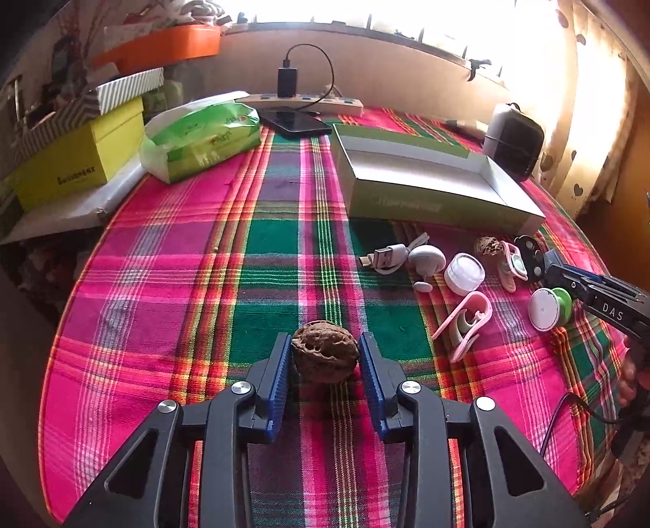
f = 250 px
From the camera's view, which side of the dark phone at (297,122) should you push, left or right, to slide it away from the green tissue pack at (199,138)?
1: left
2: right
1
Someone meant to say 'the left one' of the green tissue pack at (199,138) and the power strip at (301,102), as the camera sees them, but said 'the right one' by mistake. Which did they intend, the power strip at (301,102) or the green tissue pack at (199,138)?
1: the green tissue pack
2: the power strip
1
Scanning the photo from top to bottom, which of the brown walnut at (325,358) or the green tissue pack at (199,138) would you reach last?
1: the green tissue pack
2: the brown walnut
2
